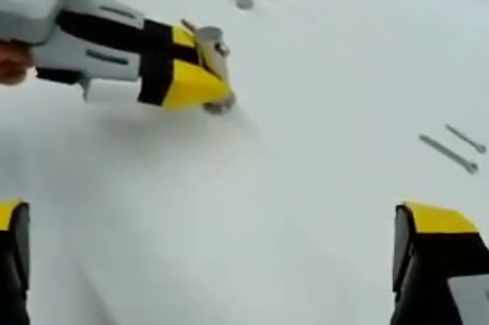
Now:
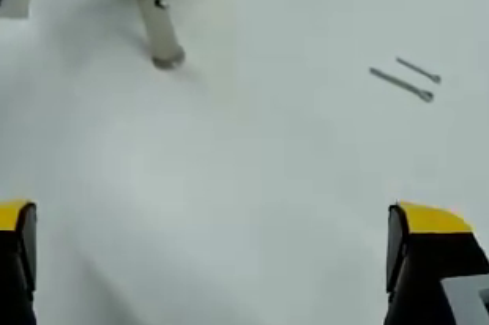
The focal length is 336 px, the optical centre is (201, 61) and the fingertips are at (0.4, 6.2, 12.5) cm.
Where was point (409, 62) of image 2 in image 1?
[458, 130]
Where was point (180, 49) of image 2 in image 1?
[231, 94]
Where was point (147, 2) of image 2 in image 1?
[206, 44]
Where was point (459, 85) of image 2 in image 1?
out of view
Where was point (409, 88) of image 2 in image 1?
[456, 158]
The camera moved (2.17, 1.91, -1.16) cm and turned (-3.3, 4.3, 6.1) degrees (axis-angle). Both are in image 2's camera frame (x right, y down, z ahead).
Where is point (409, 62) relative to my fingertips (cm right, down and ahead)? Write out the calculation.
Same point in image 1: (458, 130)
Lens distortion: too large to triangulate
Depth ≈ 22.3 cm
Right of the camera ≈ 16.0 cm
Down from the camera ≈ 0.1 cm
From the fingertips = (right, down, depth) - fingertips = (16.0, 0.1, 22.3) - (0.4, 6.2, 12.5) = (15.6, -6.1, 9.8) cm
Between the fingers? no
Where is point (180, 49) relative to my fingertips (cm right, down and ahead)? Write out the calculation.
Same point in image 1: (231, 94)
Lens distortion: small
Corrected for the turn = (231, 94) rotated by (3.3, -4.3, -6.1) degrees = (208, 72)
Disparity in x = 208 - 180 = 28 px
Pixels from centre = 208 - 201 = 7 px
Depth = (focal length * move right - pixels from centre * move ahead) / disparity = (336 * 2.17 - 7 * (-1.16)) / 28 = (729.12 - (-8.12)) / 28 = 737.24 / 28 = 26.3 cm
Right of the camera = (x - centre x) * depth / focal length = (180 - 201) * 26.3 / 336 = -1.6 cm
Down from the camera = (y - centre y) * depth / focal length = (49 - 61) * 26.3 / 336 = -0.9 cm
From the fingertips = (right, down, depth) - fingertips = (-1.6, -0.9, 26.3) - (0.4, 6.2, 12.5) = (-2.0, -7.1, 13.8) cm
Between the fingers? no
